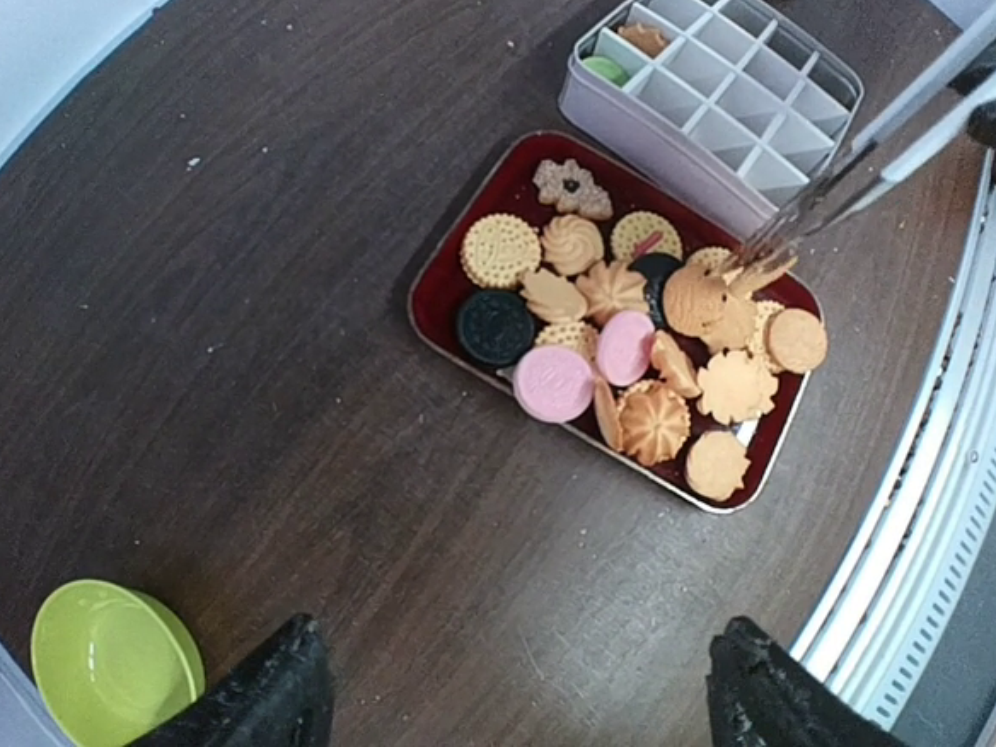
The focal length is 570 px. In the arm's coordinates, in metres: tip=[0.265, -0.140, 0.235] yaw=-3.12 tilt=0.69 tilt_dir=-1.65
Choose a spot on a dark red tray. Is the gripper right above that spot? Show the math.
Dark red tray: at (440, 330)
Spot straight below the gripper: (486, 554)
Error right in the image ~ -0.029 m
Error up in the image ~ 0.128 m
Image right, in the arm's axes = (cos(yaw), sin(yaw)) = (cos(-3.12), sin(-3.12)) = (-1.000, -0.022)
Image up, in the arm's axes = (-sin(yaw), cos(yaw)) = (0.022, -1.000)
Move = error right * image right + error up * image up = -0.029 * (-1.000, -0.022) + 0.128 * (0.022, -1.000) = (0.032, -0.127) m
Goal = tip + move = (0.265, -0.140) + (0.032, -0.127) = (0.297, -0.267) m
Length of the move = sqrt(0.032**2 + (-0.127)**2) = 0.131 m
Lined up (within 0.02 m)? 0.131 >= 0.02, so no
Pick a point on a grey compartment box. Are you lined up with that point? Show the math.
Grey compartment box: at (722, 82)
Spot straight below the gripper: (486, 554)
Error right in the image ~ 0.161 m
Error up in the image ~ 0.314 m
Image right, in the arm's axes = (cos(yaw), sin(yaw)) = (cos(-3.12), sin(-3.12)) = (-1.000, -0.022)
Image up, in the arm's axes = (-sin(yaw), cos(yaw)) = (0.022, -1.000)
Move = error right * image right + error up * image up = 0.161 * (-1.000, -0.022) + 0.314 * (0.022, -1.000) = (-0.154, -0.318) m
Goal = tip + move = (0.265, -0.140) + (-0.154, -0.318) = (0.111, -0.458) m
Length of the move = sqrt((-0.154)**2 + (-0.318)**2) = 0.353 m
Lined up (within 0.02 m)? 0.353 >= 0.02, so no
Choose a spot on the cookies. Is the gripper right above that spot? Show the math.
Cookies: at (636, 338)
Spot straight below the gripper: (486, 554)
Error right in the image ~ 0.084 m
Error up in the image ~ 0.122 m
Image right, in the arm's axes = (cos(yaw), sin(yaw)) = (cos(-3.12), sin(-3.12)) = (-1.000, -0.022)
Image up, in the arm's axes = (-sin(yaw), cos(yaw)) = (0.022, -1.000)
Move = error right * image right + error up * image up = 0.084 * (-1.000, -0.022) + 0.122 * (0.022, -1.000) = (-0.081, -0.124) m
Goal = tip + move = (0.265, -0.140) + (-0.081, -0.124) = (0.184, -0.264) m
Length of the move = sqrt((-0.081)**2 + (-0.124)**2) = 0.148 m
Lined up (within 0.02 m)? 0.148 >= 0.02, so no
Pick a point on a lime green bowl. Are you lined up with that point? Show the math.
Lime green bowl: at (108, 662)
Spot straight below the gripper: (486, 554)
Error right in the image ~ -0.234 m
Error up in the image ~ -0.088 m
Image right, in the arm's axes = (cos(yaw), sin(yaw)) = (cos(-3.12), sin(-3.12)) = (-1.000, -0.022)
Image up, in the arm's axes = (-sin(yaw), cos(yaw)) = (0.022, -1.000)
Move = error right * image right + error up * image up = -0.234 * (-1.000, -0.022) + (-0.088) * (0.022, -1.000) = (0.232, 0.093) m
Goal = tip + move = (0.265, -0.140) + (0.232, 0.093) = (0.497, -0.047) m
Length of the move = sqrt(0.232**2 + 0.093**2) = 0.250 m
Lined up (within 0.02 m)? 0.250 >= 0.02, so no
